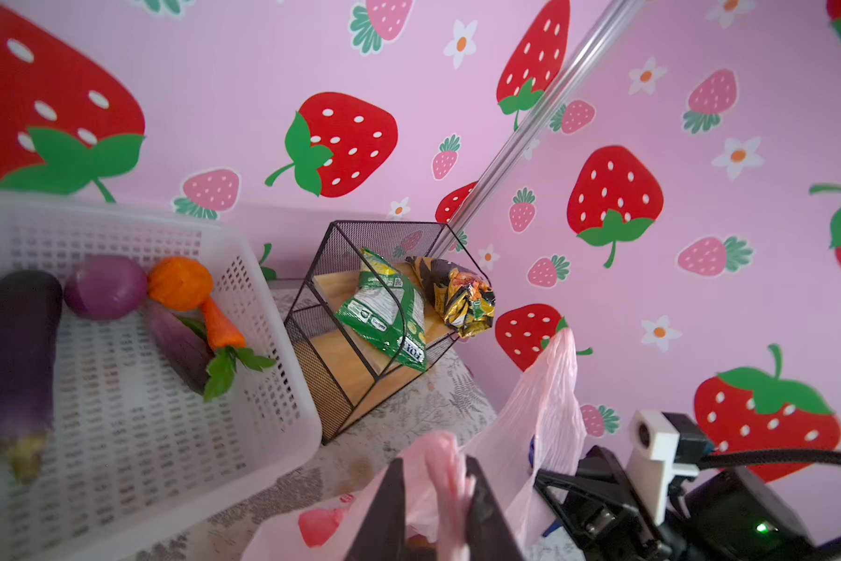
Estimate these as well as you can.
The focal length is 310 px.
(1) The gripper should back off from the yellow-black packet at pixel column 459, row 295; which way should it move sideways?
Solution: left
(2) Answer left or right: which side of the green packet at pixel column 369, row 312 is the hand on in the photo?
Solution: right
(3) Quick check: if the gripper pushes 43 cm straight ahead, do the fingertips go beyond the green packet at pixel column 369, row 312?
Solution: yes
